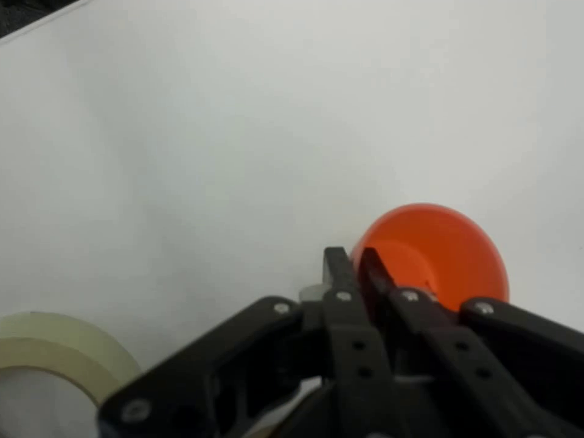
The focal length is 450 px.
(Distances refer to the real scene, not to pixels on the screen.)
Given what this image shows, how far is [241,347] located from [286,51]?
0.515ft

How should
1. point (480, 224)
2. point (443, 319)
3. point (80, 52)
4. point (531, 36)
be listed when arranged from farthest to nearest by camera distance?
point (480, 224)
point (531, 36)
point (80, 52)
point (443, 319)

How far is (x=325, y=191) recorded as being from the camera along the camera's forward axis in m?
0.240

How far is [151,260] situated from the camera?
0.240m

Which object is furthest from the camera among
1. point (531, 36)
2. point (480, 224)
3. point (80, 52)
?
point (480, 224)

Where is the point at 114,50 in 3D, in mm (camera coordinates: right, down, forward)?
(-83, -79, 205)

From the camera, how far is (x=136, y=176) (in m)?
0.225

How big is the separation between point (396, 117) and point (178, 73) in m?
0.111

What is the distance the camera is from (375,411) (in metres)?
0.077

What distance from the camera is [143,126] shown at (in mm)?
217

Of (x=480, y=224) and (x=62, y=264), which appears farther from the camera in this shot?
(x=480, y=224)

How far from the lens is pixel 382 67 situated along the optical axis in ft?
0.730

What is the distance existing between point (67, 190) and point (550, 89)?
253 mm

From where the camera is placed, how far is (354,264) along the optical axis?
6.27 inches

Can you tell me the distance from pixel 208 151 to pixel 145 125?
3.3 cm

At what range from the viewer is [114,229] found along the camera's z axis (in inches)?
9.15

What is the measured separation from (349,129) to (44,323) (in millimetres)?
193

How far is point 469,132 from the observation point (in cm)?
23.9

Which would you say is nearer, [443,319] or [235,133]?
[443,319]

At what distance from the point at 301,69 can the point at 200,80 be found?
49 millimetres

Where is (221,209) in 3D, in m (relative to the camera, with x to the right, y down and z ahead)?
(-0.038, -0.005, 0.236)

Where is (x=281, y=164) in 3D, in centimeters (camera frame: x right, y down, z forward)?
(-0.6, -2.8, 23.2)

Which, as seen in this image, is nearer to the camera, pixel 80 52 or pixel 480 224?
pixel 80 52
